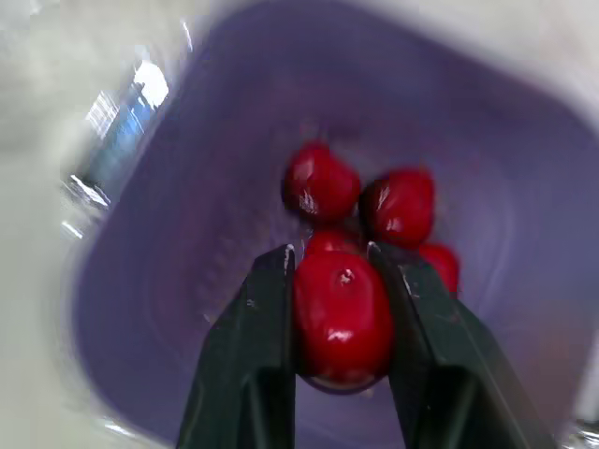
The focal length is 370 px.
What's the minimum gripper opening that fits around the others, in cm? 3 cm
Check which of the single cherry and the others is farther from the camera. It would be the others.
